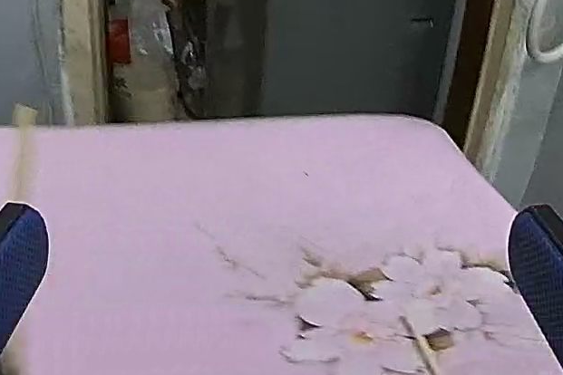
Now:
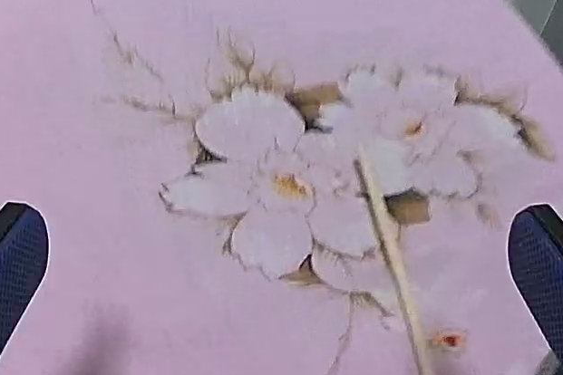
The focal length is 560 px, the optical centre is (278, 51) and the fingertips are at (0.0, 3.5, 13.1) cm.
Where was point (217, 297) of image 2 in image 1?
out of view
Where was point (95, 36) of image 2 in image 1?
[206, 251]
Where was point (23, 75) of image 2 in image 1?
[162, 283]
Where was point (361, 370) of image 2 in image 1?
out of view
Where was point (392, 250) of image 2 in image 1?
[434, 366]
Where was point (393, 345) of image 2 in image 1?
out of view
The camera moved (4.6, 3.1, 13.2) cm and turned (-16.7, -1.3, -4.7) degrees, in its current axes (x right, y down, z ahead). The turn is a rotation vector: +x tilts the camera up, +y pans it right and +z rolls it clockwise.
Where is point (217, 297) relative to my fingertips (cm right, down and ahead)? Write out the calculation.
In image 1: out of view, so can't triangulate
Estimated depth ≈ 18.5 cm
Right of the camera ≈ -2.2 cm
Down from the camera ≈ 8.8 cm
Offset = (right, down, depth) - fingertips = (-2.2, 8.8, 18.5) - (0.0, 3.5, 13.1) = (-2.2, 5.3, 5.4) cm
If I closed now, would that point be between the fingertips? no
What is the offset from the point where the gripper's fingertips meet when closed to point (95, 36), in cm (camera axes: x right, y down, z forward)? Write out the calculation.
In image 1: (206, 251)
Lens distortion: small
With the camera's turn undone = (206, 251) rotated by (16.7, 1.3, 4.7) degrees = (214, 74)
Parallax in x = 214 - 95 = 119 px
Pixels from centre = 214 - 278 = -64 px
Depth = (focal length · move right - pixels from centre · move ahead) / parallax = (560 · 4.6 - (-64) · 13.2) / 119 = (2576 - (-844.8)) / 119 = 3420.8 / 119 = 28.7 cm
Right of the camera ≈ -9.7 cm
Down from the camera ≈ -0.8 cm
Offset = (right, down, depth) - fingertips = (-9.7, -0.8, 28.7) - (0.0, 3.5, 13.1) = (-9.7, -4.3, 15.6) cm
If I closed now, would that point be between the fingertips? no
